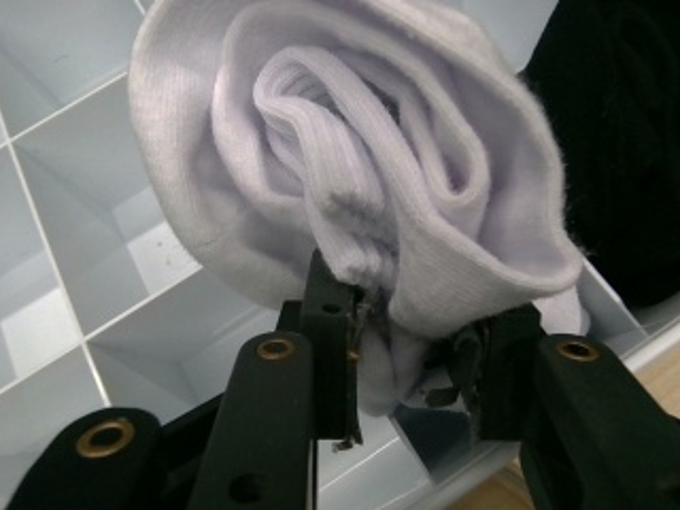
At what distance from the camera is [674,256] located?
104mm

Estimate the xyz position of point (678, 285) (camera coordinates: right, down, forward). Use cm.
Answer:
(8.6, 0.8, 11.2)

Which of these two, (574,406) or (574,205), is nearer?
(574,406)

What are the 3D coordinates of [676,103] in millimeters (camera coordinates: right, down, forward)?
(78, -35, 103)

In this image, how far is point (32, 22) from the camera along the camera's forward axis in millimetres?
201

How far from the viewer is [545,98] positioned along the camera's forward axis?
0.118 m

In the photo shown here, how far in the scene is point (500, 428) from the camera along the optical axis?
0.076m

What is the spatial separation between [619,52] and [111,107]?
16.0 centimetres

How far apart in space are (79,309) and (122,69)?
14.9 cm

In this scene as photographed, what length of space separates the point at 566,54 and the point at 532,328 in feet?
0.248

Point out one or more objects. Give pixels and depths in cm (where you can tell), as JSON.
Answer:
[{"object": "rolled white sock", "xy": [366, 160]}, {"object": "black sock", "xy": [653, 139], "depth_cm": 10.3}]

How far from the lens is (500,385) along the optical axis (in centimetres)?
7.5

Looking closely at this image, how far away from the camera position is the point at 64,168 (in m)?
0.176

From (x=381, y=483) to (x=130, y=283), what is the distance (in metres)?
0.118

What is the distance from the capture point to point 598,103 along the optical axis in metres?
0.106

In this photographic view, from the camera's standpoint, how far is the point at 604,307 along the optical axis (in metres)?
0.110

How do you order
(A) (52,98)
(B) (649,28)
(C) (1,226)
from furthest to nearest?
(A) (52,98), (C) (1,226), (B) (649,28)

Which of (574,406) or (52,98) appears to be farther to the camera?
(52,98)
